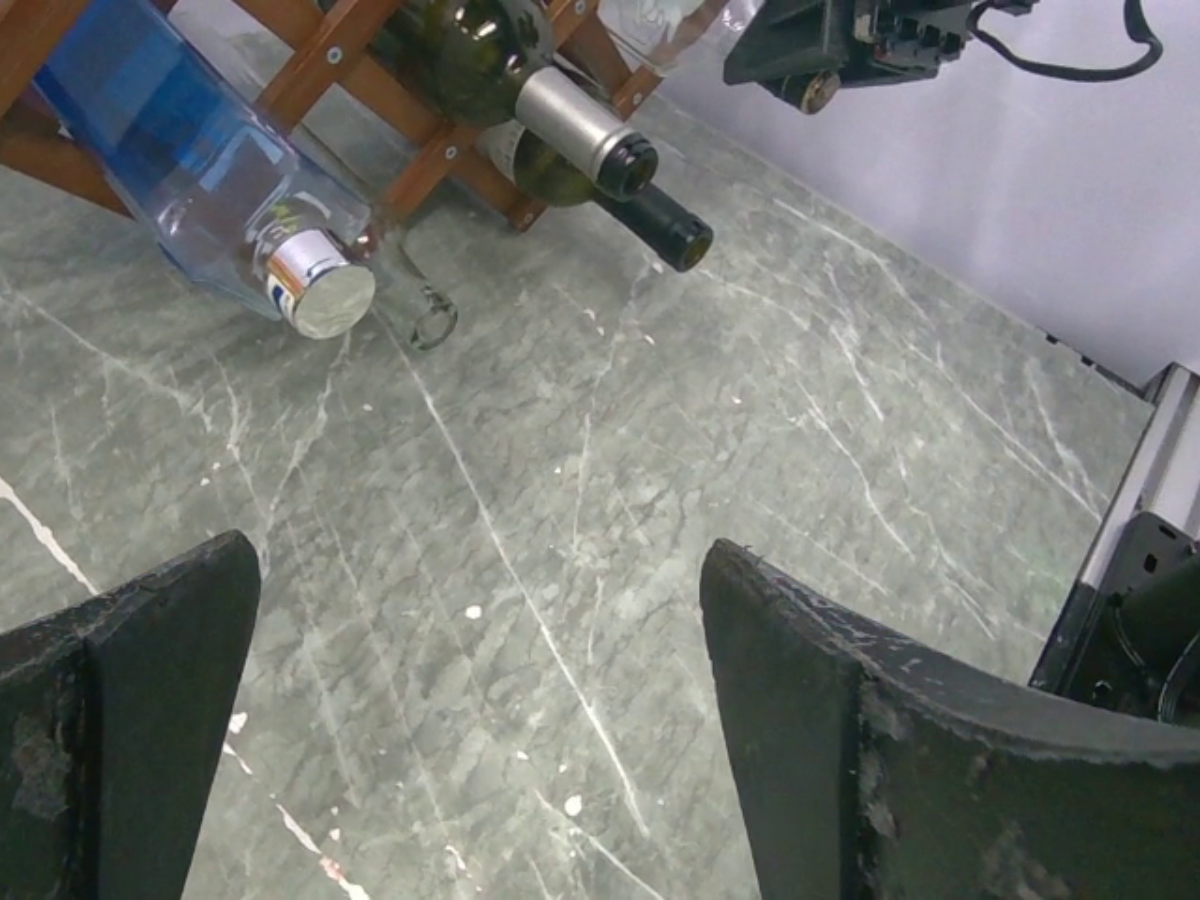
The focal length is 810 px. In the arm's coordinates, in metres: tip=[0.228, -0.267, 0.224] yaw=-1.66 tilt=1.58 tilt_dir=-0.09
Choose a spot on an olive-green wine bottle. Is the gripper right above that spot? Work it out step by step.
Olive-green wine bottle: at (464, 47)
Where the gripper would land: (385, 848)
Error right in the picture ≈ -0.009 m, ignoring height (the point only appears right of the landing spot because of the viewpoint)
Error up in the picture ≈ 0.306 m
Picture right, in the arm's axes = (cos(yaw), sin(yaw)) = (cos(-1.66), sin(-1.66)) = (-0.089, -0.996)
Picture up, in the arm's axes = (-sin(yaw), cos(yaw)) = (0.996, -0.089)
Move = error right × picture right + error up × picture up = -0.009 × (-0.089, -0.996) + 0.306 × (0.996, -0.089) = (0.306, -0.018) m
New position = tip + move = (0.228, -0.267) + (0.306, -0.018) = (0.534, -0.285) m
Length of the move = √(0.306² + (-0.018)²) = 0.307 m
Lined up (within 0.02 m)? 0.307 ≥ 0.02, so no
